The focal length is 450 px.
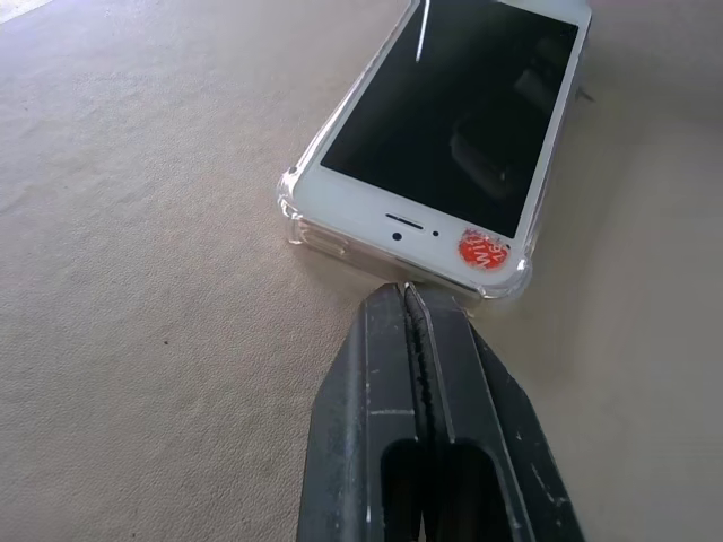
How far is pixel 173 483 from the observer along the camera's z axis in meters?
0.082

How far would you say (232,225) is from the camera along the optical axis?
4.38 inches

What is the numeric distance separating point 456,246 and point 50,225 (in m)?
0.098

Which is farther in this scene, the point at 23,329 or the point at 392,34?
the point at 392,34

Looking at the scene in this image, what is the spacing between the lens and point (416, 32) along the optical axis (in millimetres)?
140

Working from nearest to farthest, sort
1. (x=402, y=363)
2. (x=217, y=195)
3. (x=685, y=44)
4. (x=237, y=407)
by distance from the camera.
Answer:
1. (x=402, y=363)
2. (x=237, y=407)
3. (x=217, y=195)
4. (x=685, y=44)

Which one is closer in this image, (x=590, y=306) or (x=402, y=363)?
(x=402, y=363)

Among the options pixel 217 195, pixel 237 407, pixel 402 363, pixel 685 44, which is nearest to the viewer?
pixel 402 363

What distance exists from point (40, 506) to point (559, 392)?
0.104 meters

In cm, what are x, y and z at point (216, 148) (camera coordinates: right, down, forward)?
(-4.1, -3.4, 12.5)

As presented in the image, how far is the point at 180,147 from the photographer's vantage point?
0.408 feet

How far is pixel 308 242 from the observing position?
109 mm

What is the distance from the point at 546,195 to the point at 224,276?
8.8cm

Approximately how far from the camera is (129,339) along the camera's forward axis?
9.5cm

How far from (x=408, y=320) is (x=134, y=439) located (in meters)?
0.058

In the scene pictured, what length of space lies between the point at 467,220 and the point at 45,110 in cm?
12.2

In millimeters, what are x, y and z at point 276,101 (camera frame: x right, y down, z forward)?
(-26, -52, 136)

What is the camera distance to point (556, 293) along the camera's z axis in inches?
4.29

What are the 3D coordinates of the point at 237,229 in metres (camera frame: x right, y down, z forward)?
(-0.031, -0.010, 0.111)

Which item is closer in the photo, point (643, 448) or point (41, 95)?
point (643, 448)

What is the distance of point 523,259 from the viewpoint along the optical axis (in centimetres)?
10.1

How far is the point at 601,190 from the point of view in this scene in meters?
0.128

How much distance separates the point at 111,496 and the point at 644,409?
0.110 meters
